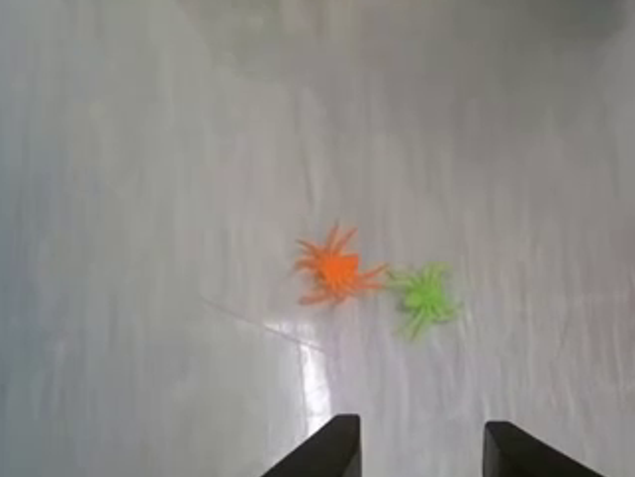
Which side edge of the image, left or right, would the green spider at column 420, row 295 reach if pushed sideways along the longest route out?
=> Left.
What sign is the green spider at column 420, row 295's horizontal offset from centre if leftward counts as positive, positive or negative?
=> Negative.
